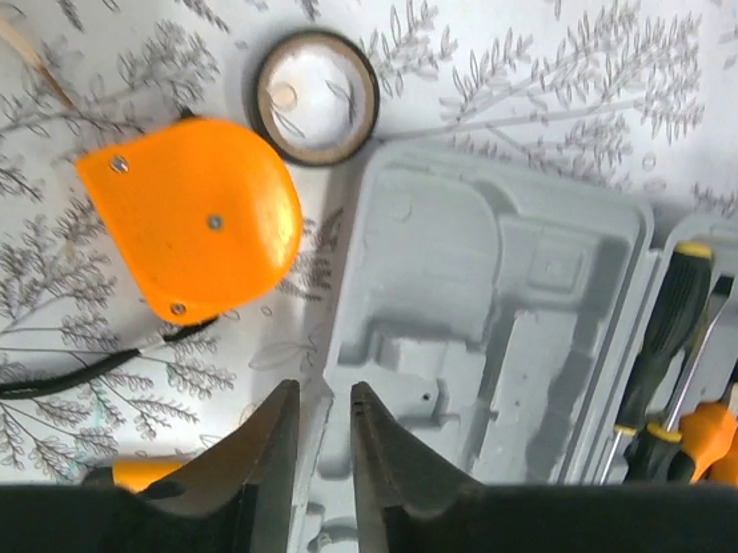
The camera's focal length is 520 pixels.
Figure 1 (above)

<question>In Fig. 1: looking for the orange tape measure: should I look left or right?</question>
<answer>Left</answer>
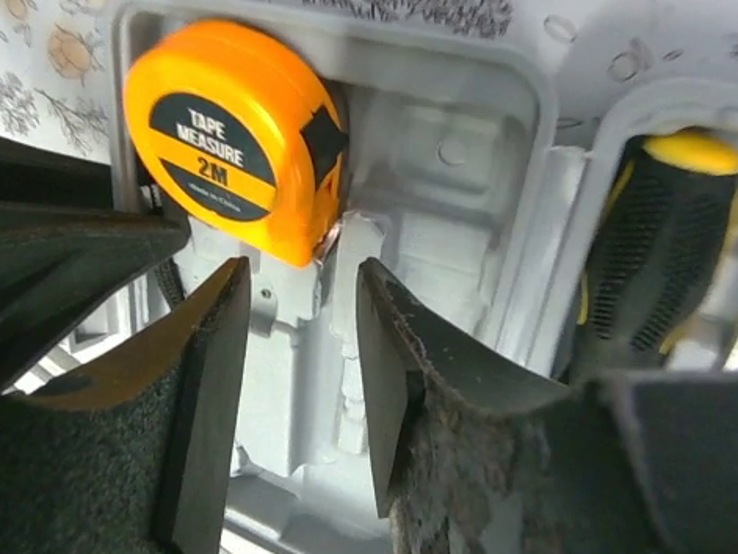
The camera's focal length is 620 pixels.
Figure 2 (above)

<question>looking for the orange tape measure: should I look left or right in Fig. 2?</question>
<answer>Left</answer>
